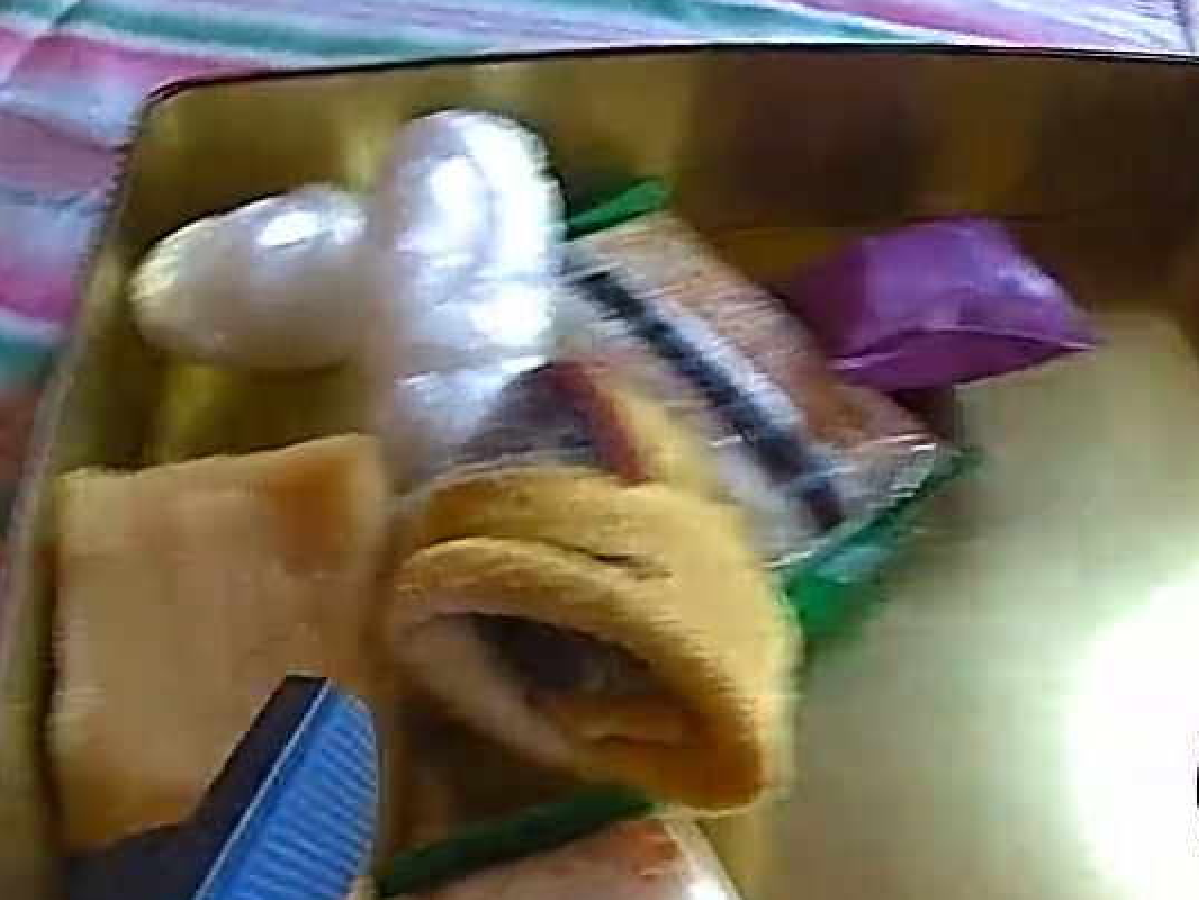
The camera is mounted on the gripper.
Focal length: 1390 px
Input: If a spotlight crossed the photo starting at the left edge, would it light the purple packet @ <950, 307> after or before lighting the centre?
(A) after (B) before
Output: A
Input: If the camera pans left, does the purple packet @ <950, 307> leave the frame earlier or later than whatever is at the centre right now?
(A) later (B) earlier
Output: B
